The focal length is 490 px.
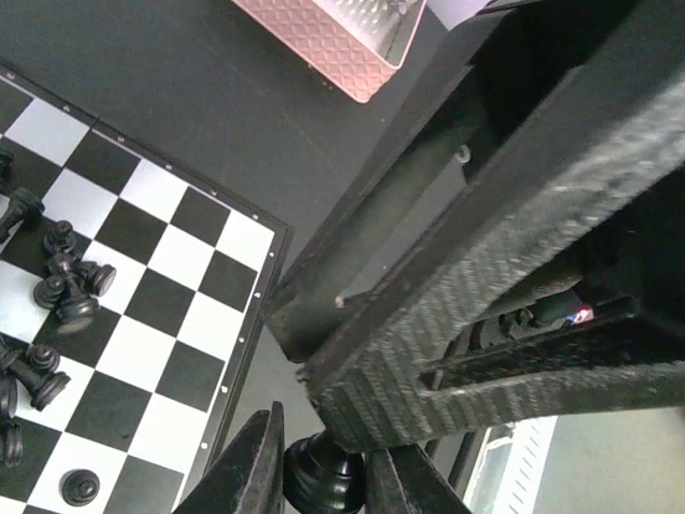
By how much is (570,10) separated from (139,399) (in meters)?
0.242

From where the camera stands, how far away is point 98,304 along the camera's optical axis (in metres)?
0.235

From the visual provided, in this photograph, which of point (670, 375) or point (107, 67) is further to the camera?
point (107, 67)

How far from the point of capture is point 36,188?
0.251 metres

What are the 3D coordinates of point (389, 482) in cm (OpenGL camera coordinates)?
(0.7, -3.2, -6.9)

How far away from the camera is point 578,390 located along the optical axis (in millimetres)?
76

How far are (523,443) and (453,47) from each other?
0.398 meters

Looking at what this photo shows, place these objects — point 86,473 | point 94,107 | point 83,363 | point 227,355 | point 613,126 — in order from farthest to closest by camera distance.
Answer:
1. point 94,107
2. point 227,355
3. point 83,363
4. point 86,473
5. point 613,126

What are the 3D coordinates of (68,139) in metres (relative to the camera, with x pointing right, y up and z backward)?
(-0.156, 0.067, -0.271)

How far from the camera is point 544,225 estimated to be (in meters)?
0.062

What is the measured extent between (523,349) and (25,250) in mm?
246

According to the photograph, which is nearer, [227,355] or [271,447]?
[271,447]

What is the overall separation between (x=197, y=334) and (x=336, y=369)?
22.3 centimetres

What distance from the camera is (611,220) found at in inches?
4.11

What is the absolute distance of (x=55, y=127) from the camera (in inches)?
10.60

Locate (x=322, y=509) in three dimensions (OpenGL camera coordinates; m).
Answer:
(-0.003, -0.042, -0.080)

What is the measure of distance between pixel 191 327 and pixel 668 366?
0.241 metres

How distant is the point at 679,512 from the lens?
52.3cm

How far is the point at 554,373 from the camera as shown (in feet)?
0.246

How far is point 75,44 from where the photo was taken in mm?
313

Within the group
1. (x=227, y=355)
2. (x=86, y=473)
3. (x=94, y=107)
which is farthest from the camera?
(x=94, y=107)

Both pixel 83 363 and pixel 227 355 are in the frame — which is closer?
pixel 83 363

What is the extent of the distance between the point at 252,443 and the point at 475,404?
0.035 m
